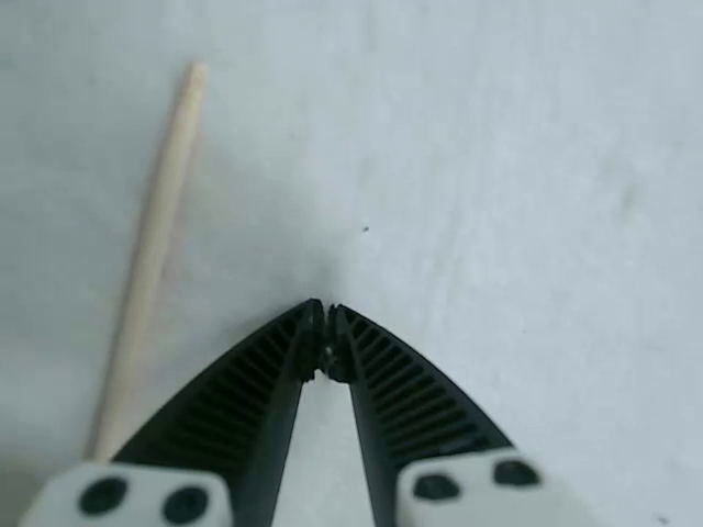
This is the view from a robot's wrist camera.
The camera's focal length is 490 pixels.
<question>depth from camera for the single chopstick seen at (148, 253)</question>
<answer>Around 12.8 cm.</answer>
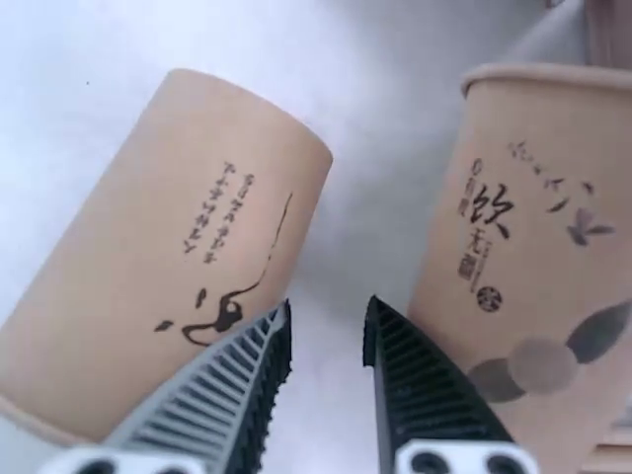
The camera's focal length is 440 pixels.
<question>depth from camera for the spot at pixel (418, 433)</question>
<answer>Around 10.9 cm.</answer>
